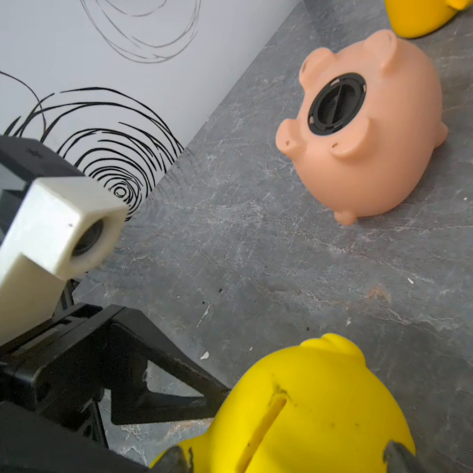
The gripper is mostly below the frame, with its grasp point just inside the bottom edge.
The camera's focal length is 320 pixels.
Q: How far is the black plug from the end of the gripper fingers (inches)? Tell me briefly.
A: About 8.1 in.
Q: How far is the pink piggy bank from the end of the gripper fingers (inches)? Tell me briefly.
A: About 6.7 in.
